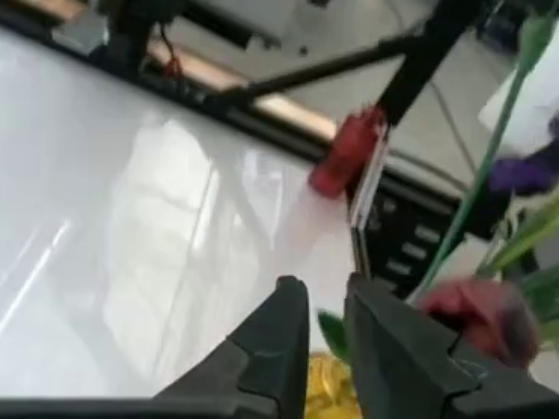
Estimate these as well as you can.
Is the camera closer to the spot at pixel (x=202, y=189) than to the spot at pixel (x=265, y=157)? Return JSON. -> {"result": true}
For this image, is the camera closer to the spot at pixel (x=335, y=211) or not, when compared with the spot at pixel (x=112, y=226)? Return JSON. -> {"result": false}
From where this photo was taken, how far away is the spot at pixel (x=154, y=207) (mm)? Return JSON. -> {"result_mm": 508}
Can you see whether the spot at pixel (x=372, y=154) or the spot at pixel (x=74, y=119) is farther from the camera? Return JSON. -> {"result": "spot at pixel (x=372, y=154)"}
